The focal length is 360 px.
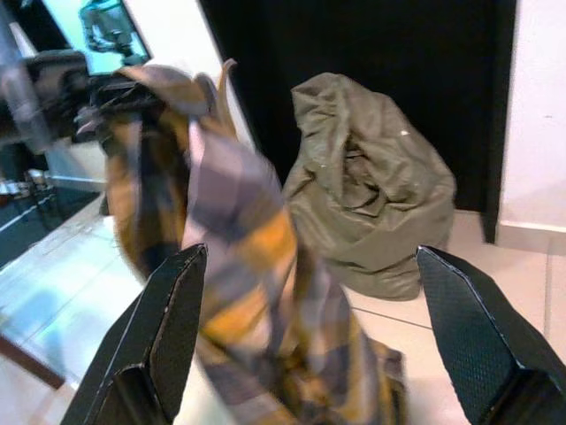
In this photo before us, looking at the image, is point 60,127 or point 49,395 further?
point 49,395

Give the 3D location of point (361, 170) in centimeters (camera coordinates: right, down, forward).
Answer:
(20.5, -9.3, 93.7)

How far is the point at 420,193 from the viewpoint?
0.86 m

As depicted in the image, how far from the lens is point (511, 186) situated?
0.95m

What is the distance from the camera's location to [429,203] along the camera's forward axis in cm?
87.9

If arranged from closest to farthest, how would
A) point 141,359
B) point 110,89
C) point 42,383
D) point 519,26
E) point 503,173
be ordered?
point 141,359
point 110,89
point 519,26
point 503,173
point 42,383

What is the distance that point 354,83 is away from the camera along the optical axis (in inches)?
39.67

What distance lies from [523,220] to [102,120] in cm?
109.3

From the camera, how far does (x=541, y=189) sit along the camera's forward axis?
915mm

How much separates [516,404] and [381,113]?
0.95m

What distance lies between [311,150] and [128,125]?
29.56 inches

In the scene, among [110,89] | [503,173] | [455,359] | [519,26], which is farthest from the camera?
[503,173]

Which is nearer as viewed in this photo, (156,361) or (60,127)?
(156,361)

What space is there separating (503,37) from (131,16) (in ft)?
3.71

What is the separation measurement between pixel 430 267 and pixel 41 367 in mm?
1366

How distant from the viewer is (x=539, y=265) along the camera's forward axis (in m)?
0.98

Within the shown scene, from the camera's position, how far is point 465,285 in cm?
8.6

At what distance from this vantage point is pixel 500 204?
3.262ft

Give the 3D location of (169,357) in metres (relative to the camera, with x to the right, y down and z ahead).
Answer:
(-0.024, 0.032, 0.076)

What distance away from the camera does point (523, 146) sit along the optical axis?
0.88m

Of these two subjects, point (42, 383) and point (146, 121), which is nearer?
point (146, 121)

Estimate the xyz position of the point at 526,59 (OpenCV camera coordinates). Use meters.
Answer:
(0.531, -0.317, 0.775)

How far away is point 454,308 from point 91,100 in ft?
0.84
